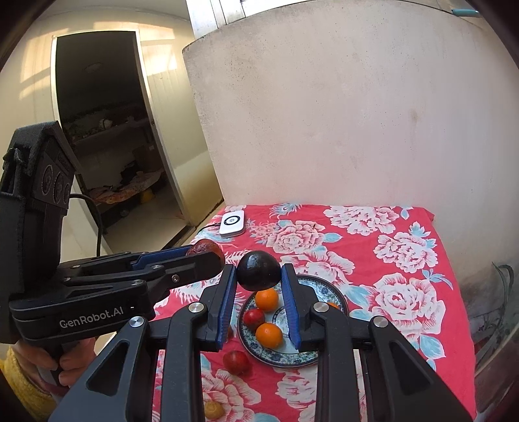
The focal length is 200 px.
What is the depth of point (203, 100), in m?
0.44
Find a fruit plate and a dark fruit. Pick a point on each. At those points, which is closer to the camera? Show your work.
Fruit plate: at (283, 356), depth ≈ 19.8 cm
Dark fruit: at (258, 271), depth ≈ 11.4 cm
Depths: 11.4 < 19.8
Closer: dark fruit
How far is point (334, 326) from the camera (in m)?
0.07
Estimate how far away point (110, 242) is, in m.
1.90
